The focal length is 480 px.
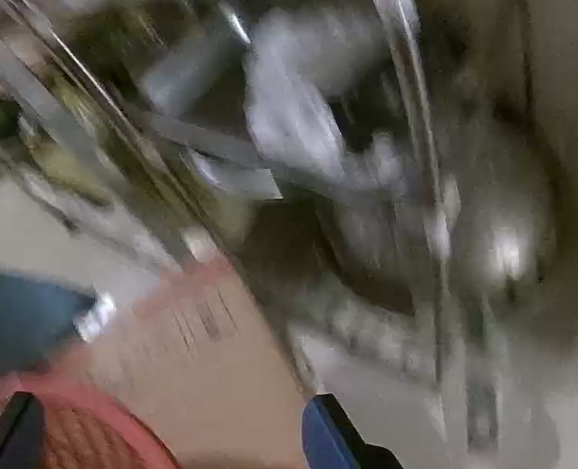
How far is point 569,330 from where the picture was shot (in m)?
0.623

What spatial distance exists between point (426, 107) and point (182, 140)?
23.7 cm

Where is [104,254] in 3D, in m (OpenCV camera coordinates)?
(-0.435, 0.045, 1.066)

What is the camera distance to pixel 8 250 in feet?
4.045

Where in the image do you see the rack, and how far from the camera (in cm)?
(236, 76), 48.5 cm

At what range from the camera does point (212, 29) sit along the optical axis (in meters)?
0.509

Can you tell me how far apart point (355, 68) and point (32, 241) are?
116.5 cm

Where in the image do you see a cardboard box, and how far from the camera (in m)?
(197,339), 0.364 m

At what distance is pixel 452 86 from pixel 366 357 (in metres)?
0.483

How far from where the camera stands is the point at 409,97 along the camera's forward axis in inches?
9.35

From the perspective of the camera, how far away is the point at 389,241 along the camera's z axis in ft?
1.758

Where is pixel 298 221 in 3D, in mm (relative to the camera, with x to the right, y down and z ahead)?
(17, -22, 816)

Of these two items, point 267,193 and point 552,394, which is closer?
point 267,193

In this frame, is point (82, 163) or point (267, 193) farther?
point (82, 163)

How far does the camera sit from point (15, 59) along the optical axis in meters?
0.381

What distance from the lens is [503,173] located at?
1.727 ft

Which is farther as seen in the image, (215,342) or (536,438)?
(536,438)

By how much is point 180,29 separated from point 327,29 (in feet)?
1.143

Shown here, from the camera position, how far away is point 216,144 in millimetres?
382
